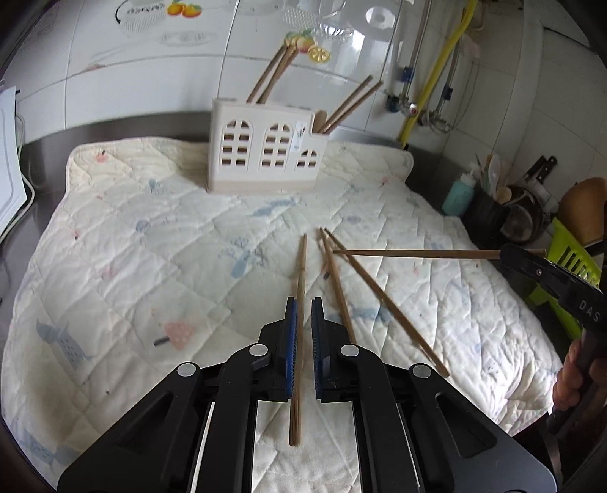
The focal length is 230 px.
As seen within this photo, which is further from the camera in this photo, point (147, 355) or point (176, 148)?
point (176, 148)

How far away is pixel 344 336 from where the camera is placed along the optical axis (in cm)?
8.7

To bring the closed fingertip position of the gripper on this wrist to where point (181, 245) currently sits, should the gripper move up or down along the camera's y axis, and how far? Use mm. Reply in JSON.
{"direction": "up", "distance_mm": 35}

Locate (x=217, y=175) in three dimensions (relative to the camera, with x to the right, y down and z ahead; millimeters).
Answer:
(-133, -104, 321)

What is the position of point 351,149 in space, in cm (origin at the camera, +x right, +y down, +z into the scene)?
(9.8, -20.5, 46.8)

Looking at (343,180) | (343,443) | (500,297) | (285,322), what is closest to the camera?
(285,322)

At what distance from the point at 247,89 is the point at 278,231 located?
28.0cm

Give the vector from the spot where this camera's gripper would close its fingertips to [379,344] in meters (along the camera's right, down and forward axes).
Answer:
(0.069, 0.058, 0.066)

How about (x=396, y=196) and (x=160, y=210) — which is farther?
(x=396, y=196)

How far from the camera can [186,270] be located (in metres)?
0.21

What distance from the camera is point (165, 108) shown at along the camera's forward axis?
1.014ft

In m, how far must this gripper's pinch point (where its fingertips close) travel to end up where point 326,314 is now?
0.09

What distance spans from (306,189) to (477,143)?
537 mm

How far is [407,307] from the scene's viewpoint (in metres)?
0.24

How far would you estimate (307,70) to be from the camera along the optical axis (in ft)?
1.17

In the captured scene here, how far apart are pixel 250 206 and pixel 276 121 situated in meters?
0.13

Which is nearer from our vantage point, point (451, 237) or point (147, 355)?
point (147, 355)

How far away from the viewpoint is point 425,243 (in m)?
0.36

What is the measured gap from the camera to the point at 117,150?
281mm

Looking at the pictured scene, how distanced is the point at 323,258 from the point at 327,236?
1.77 inches

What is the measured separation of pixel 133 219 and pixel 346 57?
47.7 cm

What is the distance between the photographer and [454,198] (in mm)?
511

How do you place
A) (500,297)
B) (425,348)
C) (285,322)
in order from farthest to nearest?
(500,297) → (425,348) → (285,322)

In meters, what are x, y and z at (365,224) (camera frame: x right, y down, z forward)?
(0.095, -0.033, 0.363)

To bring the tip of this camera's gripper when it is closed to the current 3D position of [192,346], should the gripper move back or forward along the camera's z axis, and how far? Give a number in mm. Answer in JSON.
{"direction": "forward", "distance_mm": 24}

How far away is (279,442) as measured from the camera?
0.376ft

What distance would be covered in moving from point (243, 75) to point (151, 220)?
0.29 m
